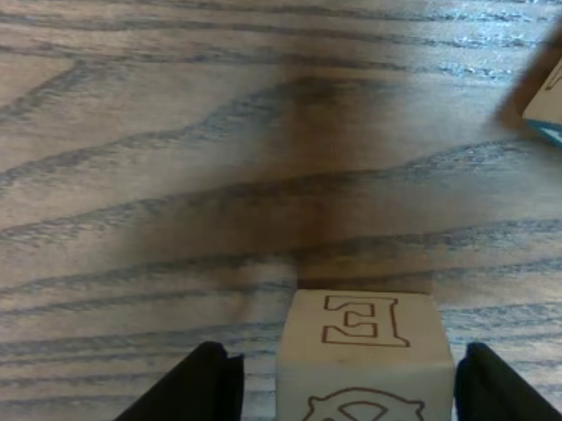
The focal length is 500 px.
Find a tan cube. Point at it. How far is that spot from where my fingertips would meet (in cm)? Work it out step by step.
Where the fingertips would meet: at (327, 371), depth ≈ 9.5 cm
Tan cube: at (366, 371), depth ≈ 8.3 cm
Forward = object depth − fingertip depth = 8.3 − 9.5 = -1.2 cm
Right of the fingertips ≈ 0.7 cm
Down from the fingertips ≈ -0.4 cm
Distance = √(forward² + right² + down²) = √((-1.2)² + 0.7² + (-0.4)²) = 1.4 cm
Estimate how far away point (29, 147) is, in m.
0.11
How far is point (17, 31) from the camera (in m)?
0.10
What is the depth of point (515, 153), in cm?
10.4
